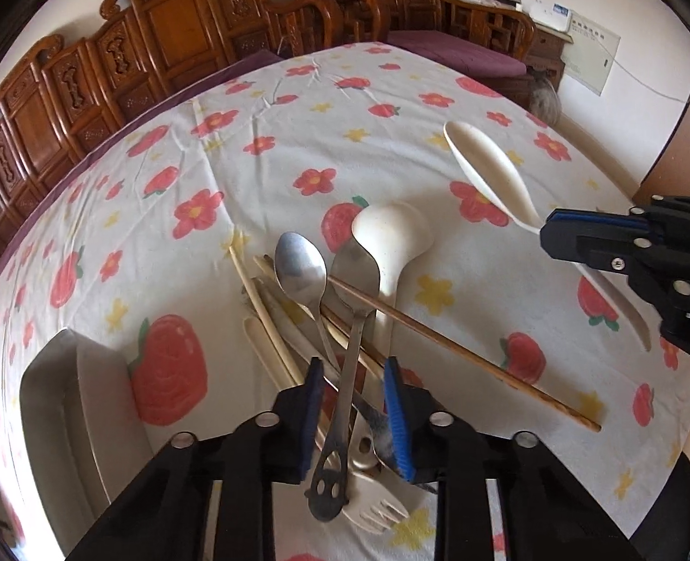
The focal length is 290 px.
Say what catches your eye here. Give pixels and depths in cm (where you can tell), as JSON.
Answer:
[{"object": "cream fork", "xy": [371, 503], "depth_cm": 10.1}, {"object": "white ladle", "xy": [392, 239], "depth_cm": 16.5}, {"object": "steel spoon handle", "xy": [341, 406], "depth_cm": 12.8}, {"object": "steel utensil holder", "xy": [73, 397]}, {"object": "brown chopstick", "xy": [467, 355], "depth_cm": 14.7}]

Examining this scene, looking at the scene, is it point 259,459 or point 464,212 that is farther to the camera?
point 464,212

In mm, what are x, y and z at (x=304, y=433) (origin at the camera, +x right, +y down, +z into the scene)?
(-12, 44, 73)

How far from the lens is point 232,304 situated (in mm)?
178

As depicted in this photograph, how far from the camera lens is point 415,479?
6.1 centimetres

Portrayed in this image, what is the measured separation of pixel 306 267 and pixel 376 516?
142 millimetres

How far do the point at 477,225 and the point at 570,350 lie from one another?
0.371 feet

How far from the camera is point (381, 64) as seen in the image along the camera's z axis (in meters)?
0.369

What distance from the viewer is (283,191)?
0.224 metres

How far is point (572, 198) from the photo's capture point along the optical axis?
0.204 m

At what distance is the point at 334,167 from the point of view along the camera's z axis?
233 mm

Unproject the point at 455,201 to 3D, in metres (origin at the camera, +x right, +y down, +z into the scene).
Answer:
(0.086, -0.063, 0.205)

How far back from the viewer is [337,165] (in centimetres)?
23.4

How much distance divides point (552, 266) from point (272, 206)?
223 mm

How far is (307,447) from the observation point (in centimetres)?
7.1

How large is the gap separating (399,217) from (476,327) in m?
0.082

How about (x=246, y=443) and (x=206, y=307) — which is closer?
(x=246, y=443)

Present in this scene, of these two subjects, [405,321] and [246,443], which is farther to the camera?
[405,321]
